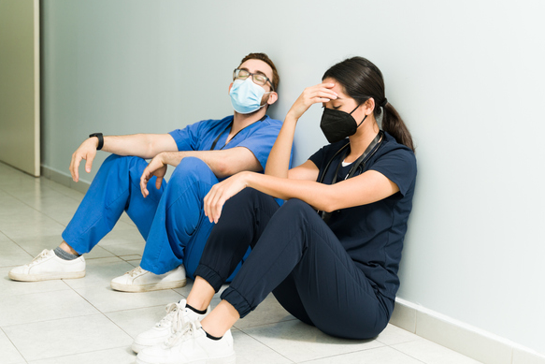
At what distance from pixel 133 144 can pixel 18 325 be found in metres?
0.87

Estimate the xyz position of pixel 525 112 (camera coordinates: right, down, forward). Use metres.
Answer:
(0.67, -0.18, 1.67)

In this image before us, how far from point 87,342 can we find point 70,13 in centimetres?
343

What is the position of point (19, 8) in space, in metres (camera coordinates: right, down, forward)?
(-2.22, -1.51, 5.38)

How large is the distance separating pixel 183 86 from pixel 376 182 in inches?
68.7

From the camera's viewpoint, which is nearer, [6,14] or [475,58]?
[475,58]

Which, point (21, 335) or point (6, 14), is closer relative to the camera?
point (21, 335)

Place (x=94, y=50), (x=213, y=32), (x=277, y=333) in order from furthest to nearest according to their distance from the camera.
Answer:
(x=94, y=50), (x=213, y=32), (x=277, y=333)

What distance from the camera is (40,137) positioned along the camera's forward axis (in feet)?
17.7

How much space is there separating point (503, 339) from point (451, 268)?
0.82 feet

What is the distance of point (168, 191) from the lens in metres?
2.16

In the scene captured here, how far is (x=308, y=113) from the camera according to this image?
2.45 meters

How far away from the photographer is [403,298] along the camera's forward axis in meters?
2.09

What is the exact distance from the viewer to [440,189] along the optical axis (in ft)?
6.30

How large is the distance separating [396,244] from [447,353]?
0.35 m

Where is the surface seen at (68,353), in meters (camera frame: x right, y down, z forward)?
(-0.58, 0.48, 1.74)

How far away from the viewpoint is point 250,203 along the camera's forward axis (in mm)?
1817

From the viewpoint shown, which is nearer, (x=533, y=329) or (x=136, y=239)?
(x=533, y=329)

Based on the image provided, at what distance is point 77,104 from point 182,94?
172 centimetres

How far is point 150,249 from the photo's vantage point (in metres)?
2.24

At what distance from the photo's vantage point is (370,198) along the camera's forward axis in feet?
5.82

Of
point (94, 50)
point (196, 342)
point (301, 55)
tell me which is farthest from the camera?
point (94, 50)

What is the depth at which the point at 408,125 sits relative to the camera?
6.66 feet
